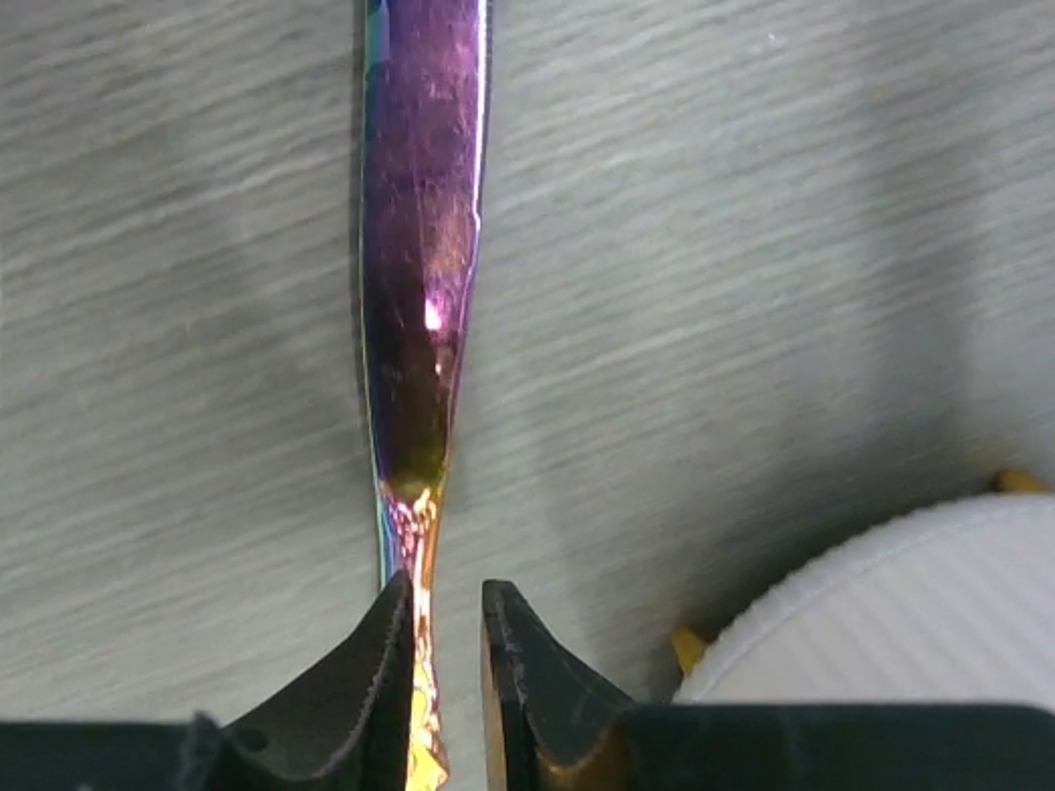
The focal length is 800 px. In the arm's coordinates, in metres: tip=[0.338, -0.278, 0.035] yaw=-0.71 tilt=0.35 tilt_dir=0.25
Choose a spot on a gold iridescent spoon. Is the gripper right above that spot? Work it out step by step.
Gold iridescent spoon: pixel (426, 45)
Spot straight below the gripper: (437, 533)
Offset right in the picture ≈ 0.000 m
Offset up in the picture ≈ 0.088 m
Picture right, in the arm's axes = (cos(yaw), sin(yaw)) = (cos(-0.71), sin(-0.71)) = (0.758, -0.652)
Picture up, in the arm's axes = (-sin(yaw), cos(yaw)) = (0.652, 0.758)
Move = offset right * picture right + offset up * picture up = 0.000 * (0.758, -0.652) + 0.088 * (0.652, 0.758) = (0.057, 0.067) m
New position = tip + move = (0.338, -0.278) + (0.057, 0.067) = (0.395, -0.211) m
Length of the move = sqrt(0.057^2 + 0.067^2) = 0.088 m
Lined up (within 0.02 m)? 0.088 >= 0.02, so no
